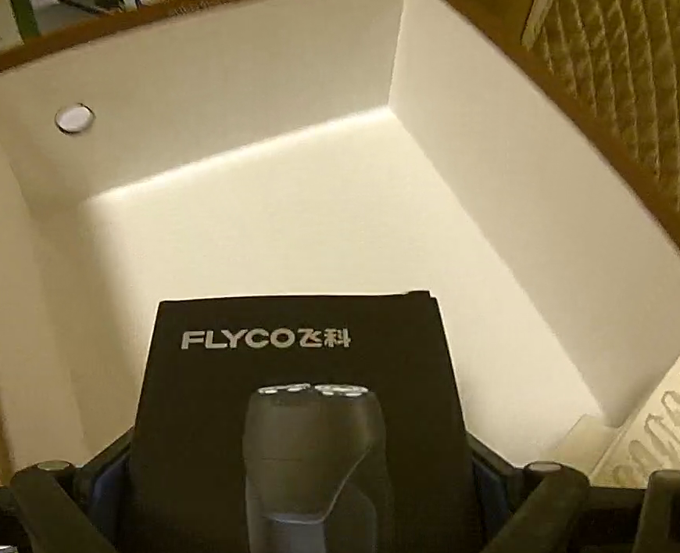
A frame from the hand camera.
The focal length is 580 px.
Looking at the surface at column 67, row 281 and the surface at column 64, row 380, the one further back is the surface at column 67, row 281.
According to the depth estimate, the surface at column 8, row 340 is 17.2 cm from the camera.
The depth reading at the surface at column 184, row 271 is 29.8 cm.
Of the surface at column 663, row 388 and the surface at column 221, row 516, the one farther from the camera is the surface at column 663, row 388.
